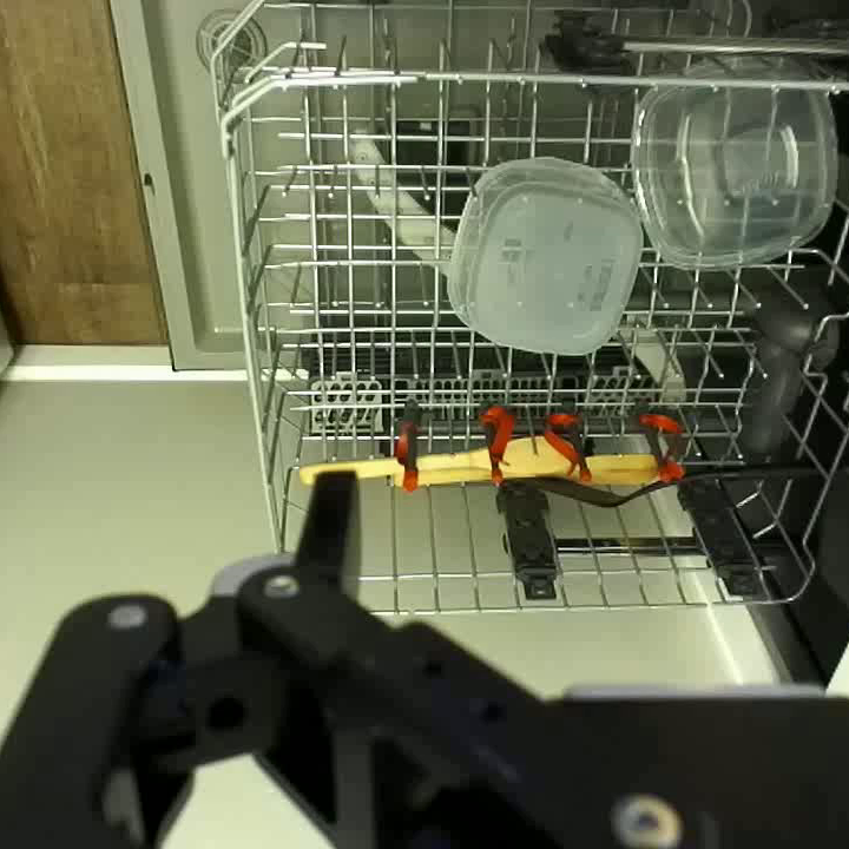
The bowl is roughly 16 centimeters across.
The yellow strip has a depth from the camera of 92 centimeters.
